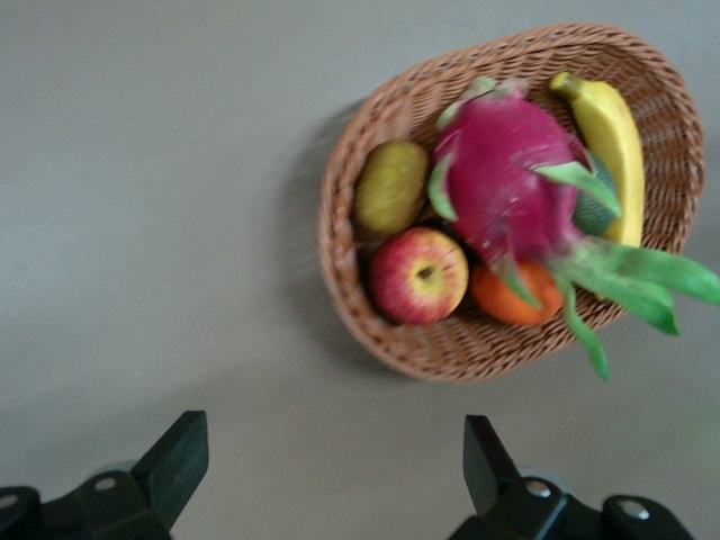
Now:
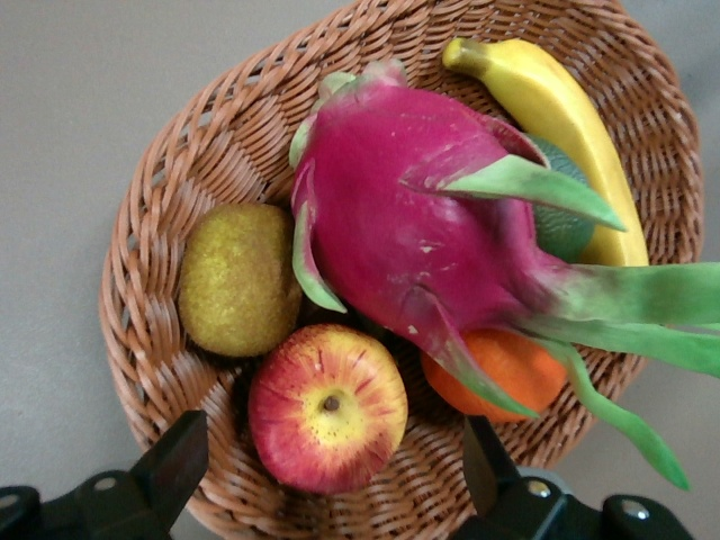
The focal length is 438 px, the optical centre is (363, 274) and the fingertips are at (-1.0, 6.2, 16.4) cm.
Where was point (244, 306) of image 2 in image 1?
[397, 202]
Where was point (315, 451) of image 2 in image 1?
[410, 295]
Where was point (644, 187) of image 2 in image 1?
[654, 210]
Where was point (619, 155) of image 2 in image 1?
[646, 183]
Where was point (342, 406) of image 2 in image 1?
[432, 275]
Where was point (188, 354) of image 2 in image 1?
[349, 221]
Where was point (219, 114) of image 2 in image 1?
[418, 86]
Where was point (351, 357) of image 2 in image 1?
[445, 250]
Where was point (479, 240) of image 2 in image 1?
[543, 204]
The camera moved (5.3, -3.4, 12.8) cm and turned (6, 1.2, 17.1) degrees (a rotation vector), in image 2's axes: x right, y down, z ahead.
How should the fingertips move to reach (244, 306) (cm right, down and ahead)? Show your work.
In image 1: (397, 202)
Lens distortion: small
Corrected for the turn = (397, 202) rotated by (-6, -1.2, -17.1) degrees = (372, 243)
Disparity in x = 372 − 244 = 128 px
Pixels from centre = 372 − 363 = 9 px
Depth = (focal length × move right − pixels from centre × move ahead) ÷ disparity = (438 × 5.3 − 9 × 12.8) ÷ 128 = (2321.4 − 115.2) ÷ 128 = 2206.2 ÷ 128 = 17.2 cm
Right of the camera = (x − centre x) × depth ÷ focal length = (244 − 363) × 17.2 ÷ 438 = -4.7 cm
Down from the camera = (y − centre y) × depth ÷ focal length = (306 − 274) × 17.2 ÷ 438 = 1.3 cm
From the fingertips = (right, down, depth) − fingertips = (-4.7, 1.3, 17.2) − (-1.0, 6.2, 16.4) = (-3.7, -4.9, 0.8) cm
Between the fingers? no
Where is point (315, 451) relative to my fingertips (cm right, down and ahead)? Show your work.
In image 1: (410, 295)
Lens distortion: small
Corrected for the turn = (410, 295) rotated by (-6, -1.2, -17.1) degrees = (412, 327)
Disparity in y = 327 − 451 = -124 px
Pixels from centre = 327 − 274 = 53 px
Depth = (focal length × move down − pixels from centre × move ahead) ÷ disparity = (438 × (-3.4) − 53 × 12.8) ÷ (-124) = (-1489.2 − 678.4) ÷ (-124) = -2167.6 ÷ (-124) = 17.5 cm
Right of the camera = (x − centre x) × depth ÷ focal length = (315 − 363) × 17.5 ÷ 438 = -1.9 cm
Down from the camera = (y − centre y) × depth ÷ focal length = (451 − 274) × 17.5 ÷ 438 = 7.1 cm
From the fingertips = (right, down, depth) − fingertips = (-1.9, 7.1, 17.5) − (-1.0, 6.2, 16.4) = (-0.9, 0.9, 1.1) cm
Between the fingers? maybe
